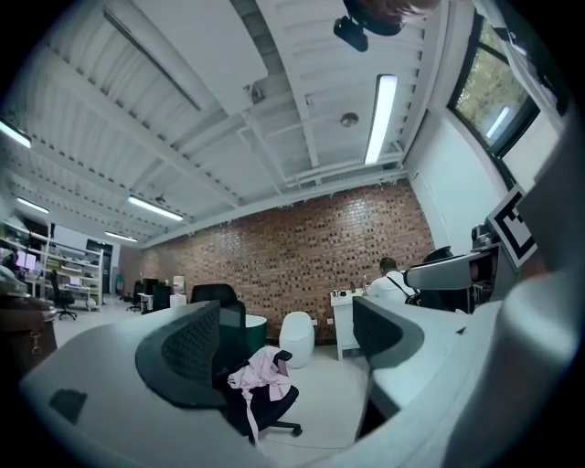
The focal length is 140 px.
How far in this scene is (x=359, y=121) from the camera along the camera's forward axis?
146.2 cm

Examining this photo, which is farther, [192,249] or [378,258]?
[192,249]

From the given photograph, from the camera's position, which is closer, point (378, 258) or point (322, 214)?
point (378, 258)

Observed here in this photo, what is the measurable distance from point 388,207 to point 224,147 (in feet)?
9.057

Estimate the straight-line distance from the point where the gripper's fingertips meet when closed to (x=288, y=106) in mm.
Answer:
1884

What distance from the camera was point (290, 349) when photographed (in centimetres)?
130.8

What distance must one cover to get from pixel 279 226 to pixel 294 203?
524mm

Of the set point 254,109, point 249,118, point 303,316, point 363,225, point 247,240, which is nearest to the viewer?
point 249,118

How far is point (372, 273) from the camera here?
6.150 feet

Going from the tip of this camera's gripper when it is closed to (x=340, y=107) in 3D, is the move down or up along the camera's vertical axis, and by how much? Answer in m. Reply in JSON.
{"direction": "up", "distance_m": 1.564}

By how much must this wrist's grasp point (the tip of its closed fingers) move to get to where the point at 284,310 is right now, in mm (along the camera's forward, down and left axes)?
(1982, 1258, 110)

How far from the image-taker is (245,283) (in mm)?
2411

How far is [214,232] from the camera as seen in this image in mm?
2966

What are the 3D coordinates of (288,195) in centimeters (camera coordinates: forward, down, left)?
(254.5, -68.2, 4.8)

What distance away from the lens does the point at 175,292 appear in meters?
2.552

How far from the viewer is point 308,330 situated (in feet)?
5.048

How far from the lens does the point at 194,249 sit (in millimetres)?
3020

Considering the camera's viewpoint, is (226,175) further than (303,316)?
Yes

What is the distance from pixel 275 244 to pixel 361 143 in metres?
2.231

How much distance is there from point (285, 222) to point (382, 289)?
6.076 ft

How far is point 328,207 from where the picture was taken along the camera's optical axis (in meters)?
2.359

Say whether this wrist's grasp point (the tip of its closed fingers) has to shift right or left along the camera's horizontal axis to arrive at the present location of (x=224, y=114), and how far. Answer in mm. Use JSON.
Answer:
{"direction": "left", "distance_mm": 775}

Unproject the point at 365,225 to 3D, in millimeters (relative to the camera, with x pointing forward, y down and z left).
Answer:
(2099, -97, -1218)

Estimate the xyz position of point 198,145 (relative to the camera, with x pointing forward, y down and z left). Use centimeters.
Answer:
(152.6, -119.3, 128.2)

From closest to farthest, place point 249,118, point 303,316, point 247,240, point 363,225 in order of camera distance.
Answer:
1. point 249,118
2. point 303,316
3. point 363,225
4. point 247,240

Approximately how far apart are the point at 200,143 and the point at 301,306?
2844 mm

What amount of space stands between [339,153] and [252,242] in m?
2.228
